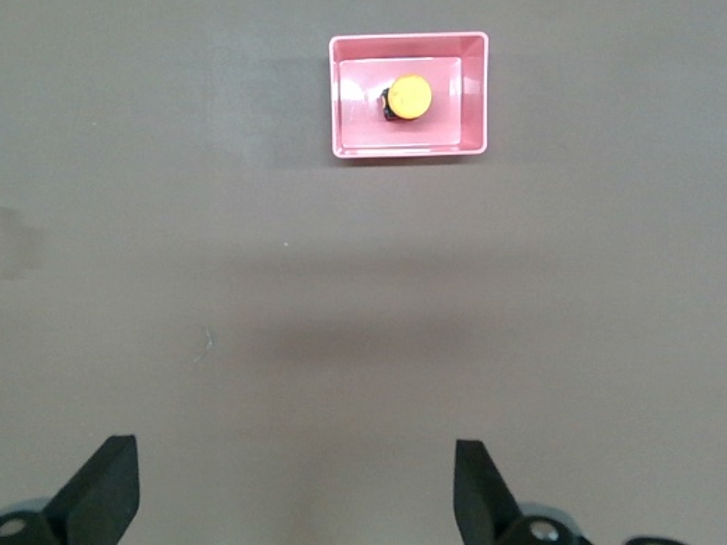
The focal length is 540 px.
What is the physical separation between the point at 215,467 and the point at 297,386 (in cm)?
14.2

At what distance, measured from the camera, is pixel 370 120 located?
563 millimetres

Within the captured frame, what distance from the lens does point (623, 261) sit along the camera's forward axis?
0.611 metres

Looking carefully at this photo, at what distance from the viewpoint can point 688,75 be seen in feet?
1.884

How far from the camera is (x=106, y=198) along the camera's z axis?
567 millimetres

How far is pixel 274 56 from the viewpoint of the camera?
548mm

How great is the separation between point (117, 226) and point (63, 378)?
0.192m

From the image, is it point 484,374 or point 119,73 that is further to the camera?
point 484,374

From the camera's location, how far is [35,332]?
23.35 inches

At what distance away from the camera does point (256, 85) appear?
1.814ft

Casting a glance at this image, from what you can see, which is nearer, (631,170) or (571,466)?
(631,170)

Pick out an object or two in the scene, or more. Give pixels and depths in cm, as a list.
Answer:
- yellow button (409, 95): 48.3 cm
- pink box (409, 45): 51.1 cm

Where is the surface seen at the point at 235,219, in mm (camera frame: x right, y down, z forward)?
(-140, -58, 580)

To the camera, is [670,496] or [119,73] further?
[670,496]

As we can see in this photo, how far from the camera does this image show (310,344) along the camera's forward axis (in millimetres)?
613

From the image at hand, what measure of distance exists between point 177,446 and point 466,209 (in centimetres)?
43.1

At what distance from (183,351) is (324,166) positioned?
10.35 inches

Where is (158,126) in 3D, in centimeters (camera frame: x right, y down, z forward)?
(-21.7, -15.5, 55.5)
